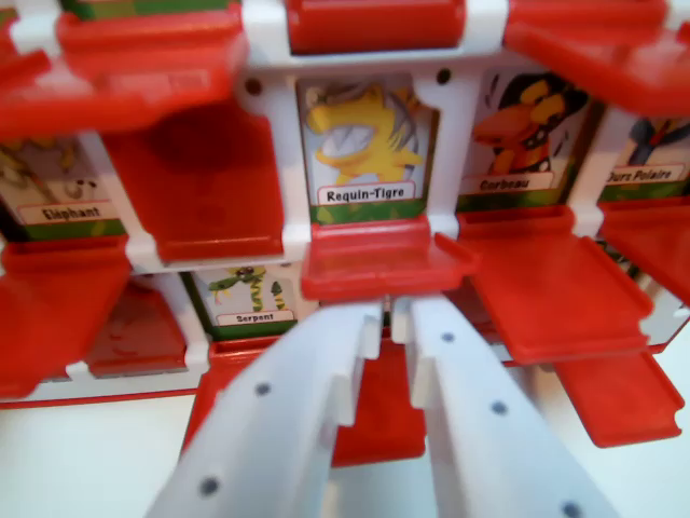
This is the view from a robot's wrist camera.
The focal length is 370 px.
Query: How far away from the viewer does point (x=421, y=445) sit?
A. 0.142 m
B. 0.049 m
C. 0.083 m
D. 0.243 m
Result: C
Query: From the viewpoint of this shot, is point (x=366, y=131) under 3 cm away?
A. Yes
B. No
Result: B
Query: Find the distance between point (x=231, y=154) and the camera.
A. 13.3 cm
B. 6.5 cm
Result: B
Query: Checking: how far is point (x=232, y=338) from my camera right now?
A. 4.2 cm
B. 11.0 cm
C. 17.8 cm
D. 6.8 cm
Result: B
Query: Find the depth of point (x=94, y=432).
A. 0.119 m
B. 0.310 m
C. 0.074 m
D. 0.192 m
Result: A
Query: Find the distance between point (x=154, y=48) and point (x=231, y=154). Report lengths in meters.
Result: 0.019 m
